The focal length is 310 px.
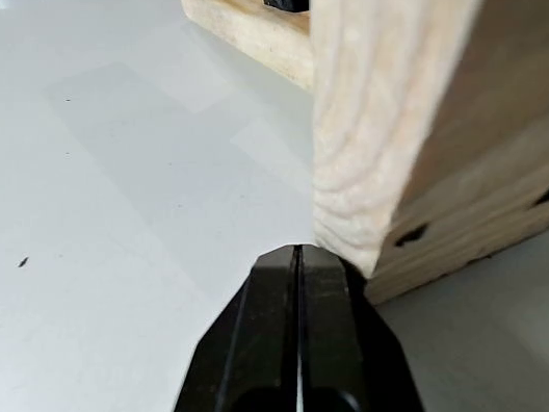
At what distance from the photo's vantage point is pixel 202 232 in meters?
0.11

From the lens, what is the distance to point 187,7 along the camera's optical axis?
0.24 meters

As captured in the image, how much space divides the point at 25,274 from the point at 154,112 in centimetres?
9.1

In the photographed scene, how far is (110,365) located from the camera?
0.282 ft

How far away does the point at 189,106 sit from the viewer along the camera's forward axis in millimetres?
166

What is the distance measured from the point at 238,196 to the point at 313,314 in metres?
0.07

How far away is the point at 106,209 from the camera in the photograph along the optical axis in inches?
4.89

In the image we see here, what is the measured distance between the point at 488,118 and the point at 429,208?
0.02 m

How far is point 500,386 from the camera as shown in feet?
0.22

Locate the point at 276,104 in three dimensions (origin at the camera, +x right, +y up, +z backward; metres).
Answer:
(0.001, 0.049, -0.159)

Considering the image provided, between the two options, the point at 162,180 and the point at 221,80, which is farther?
the point at 221,80

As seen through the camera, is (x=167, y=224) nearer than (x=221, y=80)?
Yes

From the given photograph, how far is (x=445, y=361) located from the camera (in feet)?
0.24

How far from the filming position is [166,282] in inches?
3.96

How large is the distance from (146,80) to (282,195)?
121 mm

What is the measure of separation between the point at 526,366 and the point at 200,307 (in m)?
0.09

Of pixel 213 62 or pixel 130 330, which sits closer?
pixel 130 330

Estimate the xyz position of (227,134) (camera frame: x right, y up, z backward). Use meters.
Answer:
(-0.021, 0.032, -0.147)

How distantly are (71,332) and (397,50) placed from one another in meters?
0.11

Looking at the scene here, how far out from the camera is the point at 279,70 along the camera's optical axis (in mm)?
175

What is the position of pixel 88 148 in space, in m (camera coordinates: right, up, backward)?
(-0.084, 0.026, -0.151)

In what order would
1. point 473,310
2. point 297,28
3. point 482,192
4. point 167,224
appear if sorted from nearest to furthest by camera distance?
point 482,192 → point 473,310 → point 167,224 → point 297,28

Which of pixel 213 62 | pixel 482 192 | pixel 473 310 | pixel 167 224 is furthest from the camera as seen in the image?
pixel 213 62
